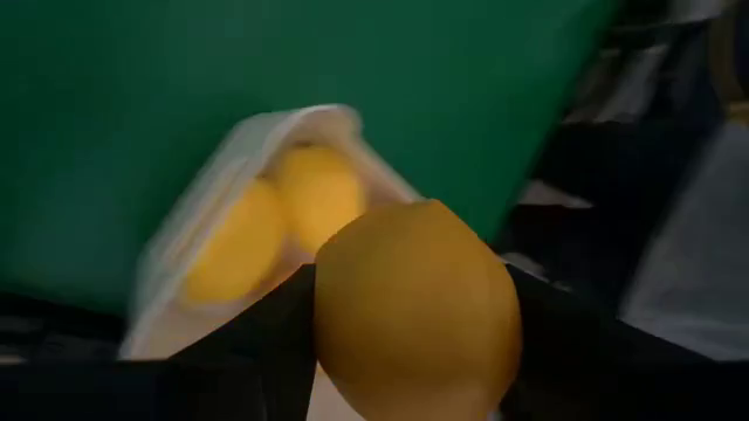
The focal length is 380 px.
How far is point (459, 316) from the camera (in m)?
0.071
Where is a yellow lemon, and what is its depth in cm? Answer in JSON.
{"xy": [417, 310], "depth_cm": 7.1}
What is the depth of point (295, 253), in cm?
20.9
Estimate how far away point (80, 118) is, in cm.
17.9
